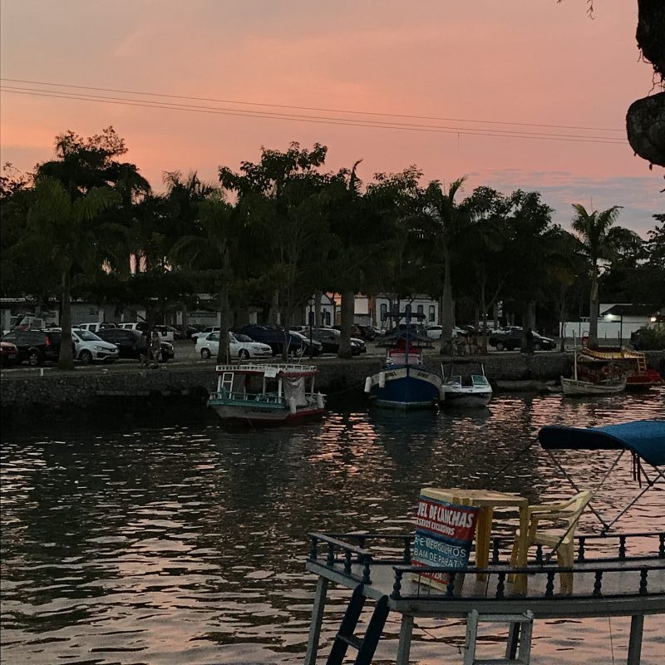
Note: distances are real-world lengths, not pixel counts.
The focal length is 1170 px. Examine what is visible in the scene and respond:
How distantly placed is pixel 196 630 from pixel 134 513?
36.7ft

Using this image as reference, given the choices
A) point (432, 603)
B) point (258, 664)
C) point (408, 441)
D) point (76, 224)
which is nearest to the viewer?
point (432, 603)

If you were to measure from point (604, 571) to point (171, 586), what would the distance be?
12795 millimetres

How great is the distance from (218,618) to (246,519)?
9.38 m

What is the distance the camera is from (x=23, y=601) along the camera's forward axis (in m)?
21.6

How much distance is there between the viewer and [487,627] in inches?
786

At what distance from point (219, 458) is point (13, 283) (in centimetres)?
3520

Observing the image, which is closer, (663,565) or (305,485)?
(663,565)

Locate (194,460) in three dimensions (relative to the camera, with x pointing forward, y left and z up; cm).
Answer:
(4116, 482, -447)

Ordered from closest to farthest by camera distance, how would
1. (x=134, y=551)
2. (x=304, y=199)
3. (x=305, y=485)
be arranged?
(x=134, y=551)
(x=305, y=485)
(x=304, y=199)

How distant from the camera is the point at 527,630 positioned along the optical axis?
1080 cm

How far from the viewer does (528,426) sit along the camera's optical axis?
54.8 metres

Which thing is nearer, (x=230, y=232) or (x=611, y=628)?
(x=611, y=628)

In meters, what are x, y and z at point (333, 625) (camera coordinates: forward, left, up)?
(19.97, -0.02, -4.98)

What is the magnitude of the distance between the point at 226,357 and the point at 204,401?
7.77 meters

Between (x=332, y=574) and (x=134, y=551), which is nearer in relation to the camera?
(x=332, y=574)

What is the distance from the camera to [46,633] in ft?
64.3

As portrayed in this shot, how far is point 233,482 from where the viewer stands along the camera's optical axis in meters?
36.2

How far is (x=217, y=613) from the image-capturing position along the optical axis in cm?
2073

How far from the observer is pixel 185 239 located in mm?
67250

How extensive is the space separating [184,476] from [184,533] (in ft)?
31.0

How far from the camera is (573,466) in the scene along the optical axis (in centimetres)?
4028

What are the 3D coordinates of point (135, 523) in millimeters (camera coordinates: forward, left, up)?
(29188, 4904, -4739)
